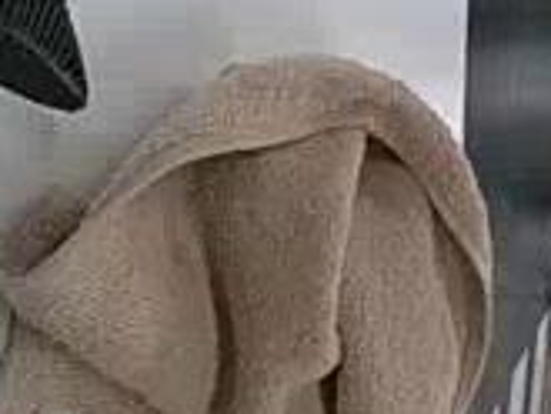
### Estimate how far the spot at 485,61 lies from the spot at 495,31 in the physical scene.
0.2 metres

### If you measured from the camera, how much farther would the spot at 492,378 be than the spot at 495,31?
0.7 metres

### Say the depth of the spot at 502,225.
4.4 metres

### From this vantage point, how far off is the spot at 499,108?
4.1 metres

